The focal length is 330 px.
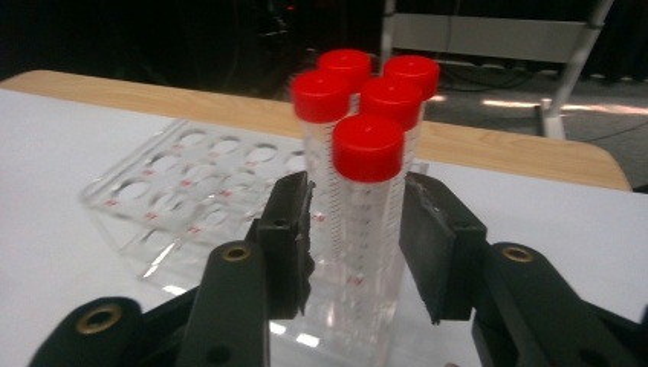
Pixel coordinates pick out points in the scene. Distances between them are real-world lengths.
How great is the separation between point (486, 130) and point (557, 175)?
8.2 centimetres

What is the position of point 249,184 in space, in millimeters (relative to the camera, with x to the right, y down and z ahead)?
(-37, 1, 167)

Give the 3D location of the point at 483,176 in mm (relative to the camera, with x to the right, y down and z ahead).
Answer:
(129, -5, 266)

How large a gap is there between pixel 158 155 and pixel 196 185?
0.126 feet

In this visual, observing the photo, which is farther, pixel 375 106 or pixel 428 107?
pixel 428 107

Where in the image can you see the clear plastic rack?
(174, 201)

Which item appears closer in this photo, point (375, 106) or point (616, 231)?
point (375, 106)

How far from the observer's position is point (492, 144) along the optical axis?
0.332 meters

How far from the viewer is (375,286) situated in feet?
0.388

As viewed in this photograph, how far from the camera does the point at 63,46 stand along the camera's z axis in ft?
3.946

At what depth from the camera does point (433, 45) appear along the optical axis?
57.41 inches

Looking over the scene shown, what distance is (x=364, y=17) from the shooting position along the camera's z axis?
76.96 inches

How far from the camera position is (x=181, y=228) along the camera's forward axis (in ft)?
0.483

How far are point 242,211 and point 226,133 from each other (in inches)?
2.62

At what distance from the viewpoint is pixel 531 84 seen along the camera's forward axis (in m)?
1.682

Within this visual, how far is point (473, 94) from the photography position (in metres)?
1.643

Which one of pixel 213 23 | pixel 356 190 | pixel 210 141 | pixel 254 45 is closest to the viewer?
pixel 356 190

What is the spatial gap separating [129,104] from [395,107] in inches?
17.11
